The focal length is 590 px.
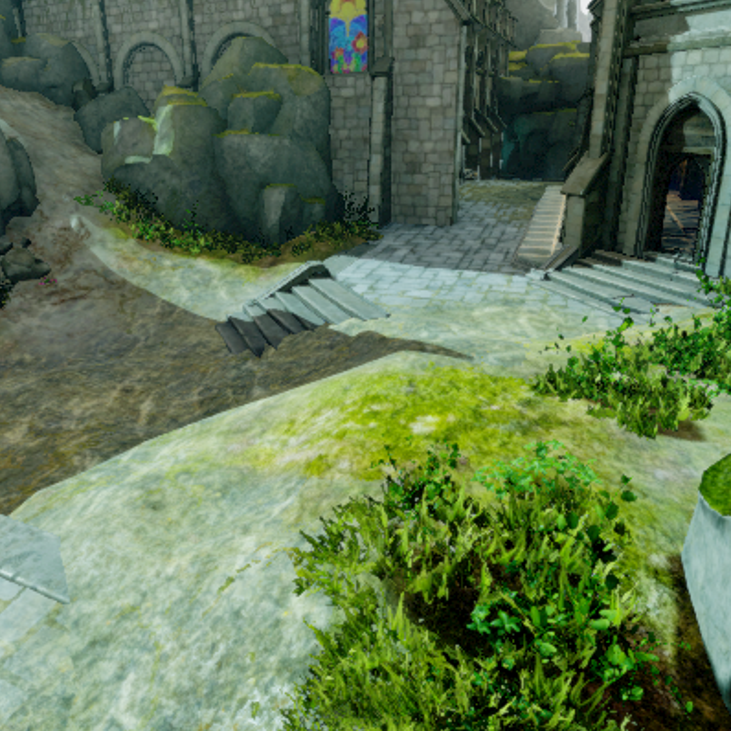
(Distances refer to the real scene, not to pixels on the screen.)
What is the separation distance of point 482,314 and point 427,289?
224cm

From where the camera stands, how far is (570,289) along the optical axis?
15.7m

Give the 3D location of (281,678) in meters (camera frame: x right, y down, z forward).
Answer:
(-0.67, 2.32, 4.77)

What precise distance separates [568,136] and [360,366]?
4896cm

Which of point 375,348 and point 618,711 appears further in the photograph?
point 375,348

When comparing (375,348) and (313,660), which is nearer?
(313,660)

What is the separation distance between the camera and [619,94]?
15095 mm

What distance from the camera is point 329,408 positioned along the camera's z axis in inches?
342

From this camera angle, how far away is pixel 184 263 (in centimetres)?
1915

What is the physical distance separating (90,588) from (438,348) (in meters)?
6.26

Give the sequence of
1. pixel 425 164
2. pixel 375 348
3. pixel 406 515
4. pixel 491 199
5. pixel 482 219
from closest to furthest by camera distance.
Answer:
pixel 406 515 → pixel 375 348 → pixel 425 164 → pixel 482 219 → pixel 491 199

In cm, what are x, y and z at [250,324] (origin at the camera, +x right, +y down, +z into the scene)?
(-312, -115, 1546)

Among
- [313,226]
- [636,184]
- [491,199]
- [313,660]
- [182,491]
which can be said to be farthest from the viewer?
[491,199]

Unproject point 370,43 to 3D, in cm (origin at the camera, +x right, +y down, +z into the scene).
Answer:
(18, -1250, 2144)

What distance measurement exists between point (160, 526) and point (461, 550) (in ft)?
11.7

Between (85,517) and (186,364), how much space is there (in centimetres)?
692

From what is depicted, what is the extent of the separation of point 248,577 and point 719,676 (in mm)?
3550

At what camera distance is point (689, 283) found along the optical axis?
14.4 metres

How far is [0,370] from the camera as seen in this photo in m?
14.2

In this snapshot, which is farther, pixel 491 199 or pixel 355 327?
pixel 491 199

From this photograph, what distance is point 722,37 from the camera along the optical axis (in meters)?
12.7

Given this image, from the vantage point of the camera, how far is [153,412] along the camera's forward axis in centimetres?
1166

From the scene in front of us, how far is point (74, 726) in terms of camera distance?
5007mm
